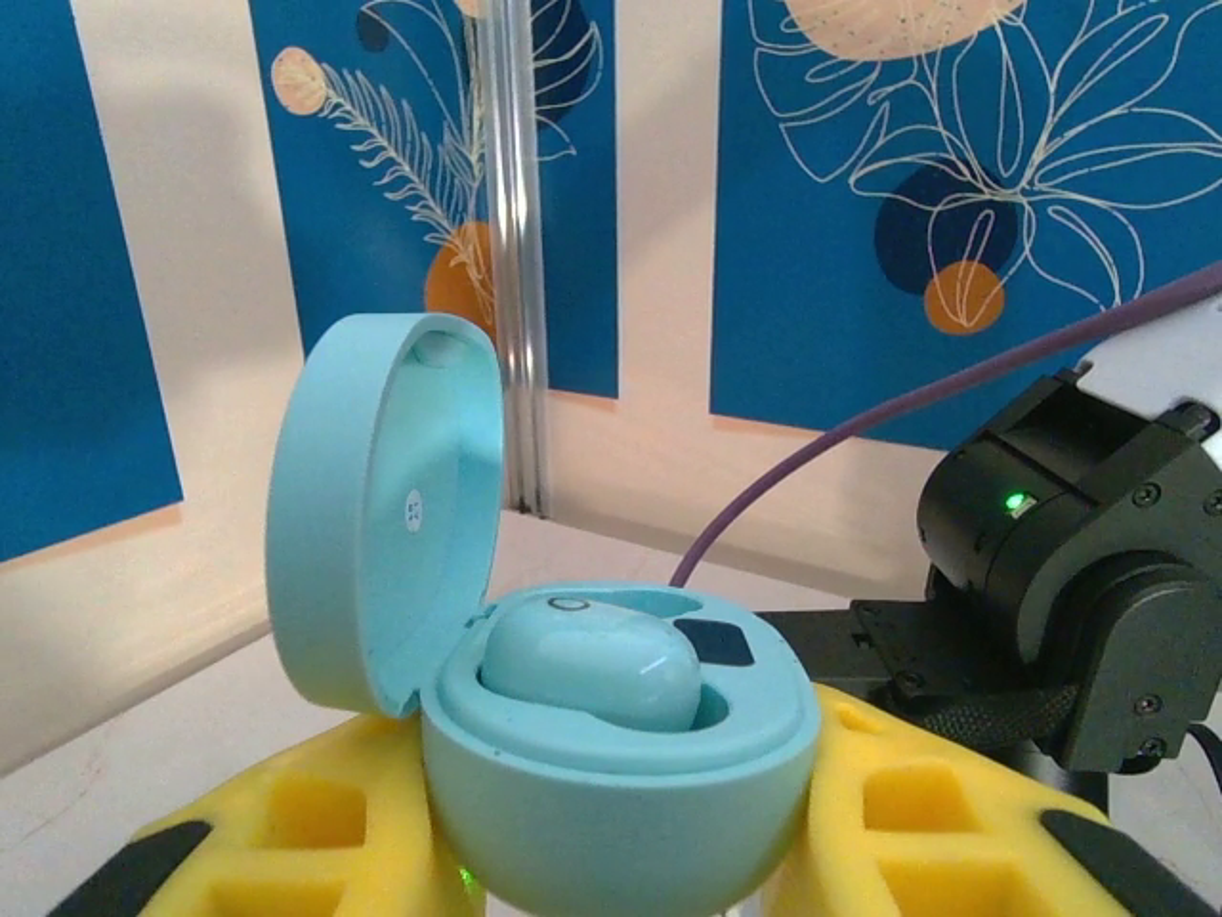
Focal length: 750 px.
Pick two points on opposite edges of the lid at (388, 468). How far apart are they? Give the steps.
Real size ≈ 3.6 cm
Edge pixels: (361, 712), (405, 315)
Size in pixels = √((405 - 361)² + (712 - 315)²) = 399 px
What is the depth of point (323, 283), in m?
0.65
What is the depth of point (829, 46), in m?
0.62
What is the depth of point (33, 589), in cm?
50.1
